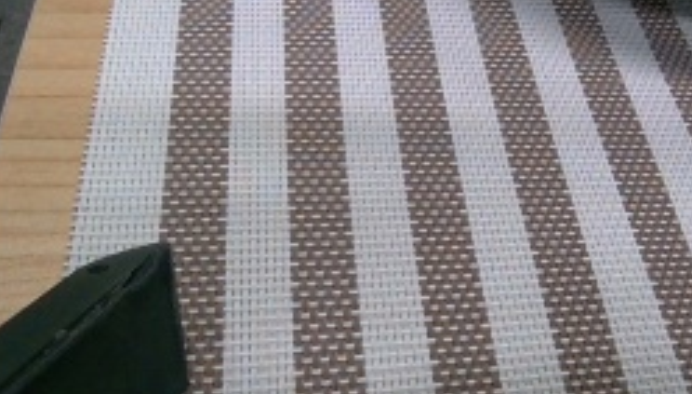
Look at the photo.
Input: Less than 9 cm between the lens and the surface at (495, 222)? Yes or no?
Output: No
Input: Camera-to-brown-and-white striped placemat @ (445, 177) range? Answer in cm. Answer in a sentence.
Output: Judging by eye, the brown-and-white striped placemat @ (445, 177) is 12.2 cm from the camera.
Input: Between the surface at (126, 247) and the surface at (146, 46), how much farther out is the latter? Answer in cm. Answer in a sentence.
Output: The distance from the camera to the surface at (146, 46) exceeds that to the surface at (126, 247) by 2.7 cm.
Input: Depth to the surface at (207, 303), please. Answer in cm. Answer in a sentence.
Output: The surface at (207, 303) lies at roughly 10.5 cm from the camera.
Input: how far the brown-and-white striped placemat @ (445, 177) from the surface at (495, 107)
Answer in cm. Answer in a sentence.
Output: The brown-and-white striped placemat @ (445, 177) and the surface at (495, 107) sit about 2.3 cm from each other.
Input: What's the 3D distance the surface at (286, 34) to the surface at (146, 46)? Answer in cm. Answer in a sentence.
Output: In the real scene, the surface at (286, 34) and the surface at (146, 46) are separated by 3.0 cm, point to point.
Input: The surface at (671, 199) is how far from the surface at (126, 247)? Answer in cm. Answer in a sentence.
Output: A string stretched from the surface at (126, 247) to the surface at (671, 199) would measure 10.8 cm.
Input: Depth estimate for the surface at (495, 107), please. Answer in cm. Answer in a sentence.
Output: The range from the camera to the surface at (495, 107) is 13.3 cm.
